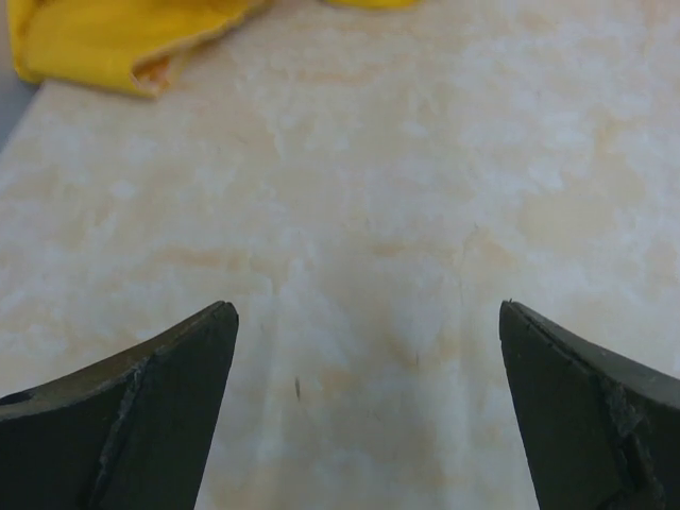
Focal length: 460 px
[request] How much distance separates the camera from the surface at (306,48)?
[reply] 30.4 cm
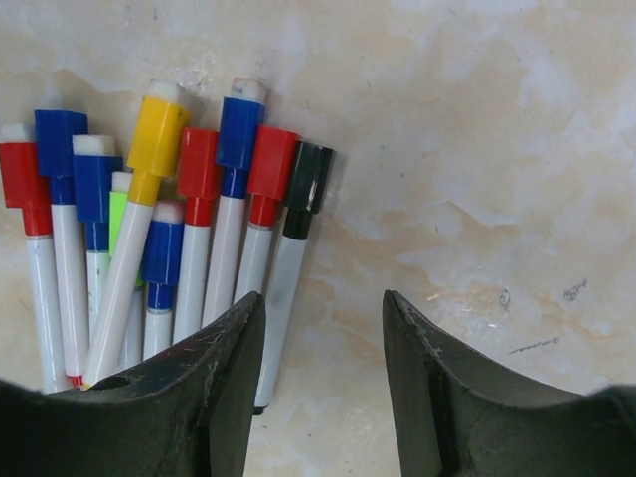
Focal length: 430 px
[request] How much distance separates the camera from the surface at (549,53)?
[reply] 14.2 cm
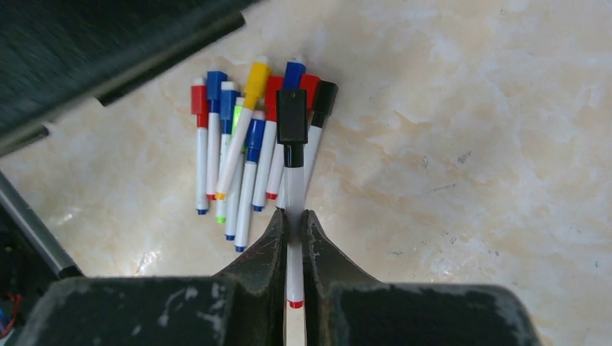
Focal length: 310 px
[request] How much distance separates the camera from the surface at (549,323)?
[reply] 20.0 cm
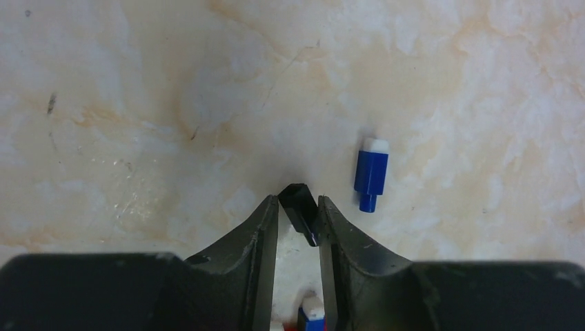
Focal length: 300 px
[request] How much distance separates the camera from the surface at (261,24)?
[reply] 14.3 cm
